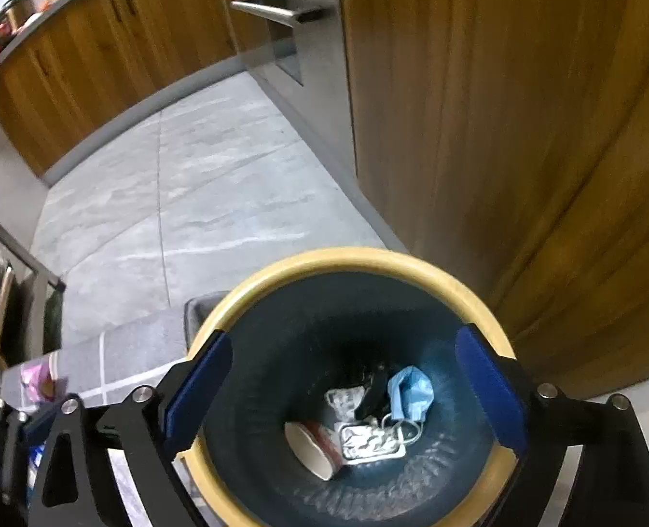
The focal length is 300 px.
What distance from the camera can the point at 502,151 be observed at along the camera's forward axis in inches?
6.82

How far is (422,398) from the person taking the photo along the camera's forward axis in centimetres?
34.0

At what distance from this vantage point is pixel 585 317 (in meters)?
0.151

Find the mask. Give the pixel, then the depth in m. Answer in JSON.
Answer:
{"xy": [411, 392], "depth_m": 0.345}

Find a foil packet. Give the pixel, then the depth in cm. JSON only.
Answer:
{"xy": [370, 445], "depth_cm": 36.9}

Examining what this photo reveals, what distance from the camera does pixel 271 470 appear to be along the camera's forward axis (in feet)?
0.844

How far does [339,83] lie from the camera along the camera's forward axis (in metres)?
0.358

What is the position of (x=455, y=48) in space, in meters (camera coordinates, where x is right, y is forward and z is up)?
(0.091, 0.155, 0.153)

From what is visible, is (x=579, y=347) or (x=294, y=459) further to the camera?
(x=294, y=459)

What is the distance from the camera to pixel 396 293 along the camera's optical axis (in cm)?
25.5

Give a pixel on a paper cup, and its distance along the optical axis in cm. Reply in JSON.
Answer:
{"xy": [312, 450], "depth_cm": 32.3}

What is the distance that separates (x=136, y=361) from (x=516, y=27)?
0.418 m

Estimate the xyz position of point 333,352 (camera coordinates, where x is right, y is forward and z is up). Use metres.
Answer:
(0.011, 0.385, -0.119)

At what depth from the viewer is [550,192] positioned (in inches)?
5.81

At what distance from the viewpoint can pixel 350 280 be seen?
259 millimetres

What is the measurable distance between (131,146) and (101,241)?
51.7cm

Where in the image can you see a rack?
(37,311)

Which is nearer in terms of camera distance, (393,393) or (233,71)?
(393,393)

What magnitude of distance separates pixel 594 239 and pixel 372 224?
45.0cm

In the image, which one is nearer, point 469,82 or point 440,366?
point 469,82

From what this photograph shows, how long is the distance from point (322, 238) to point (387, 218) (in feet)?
0.576
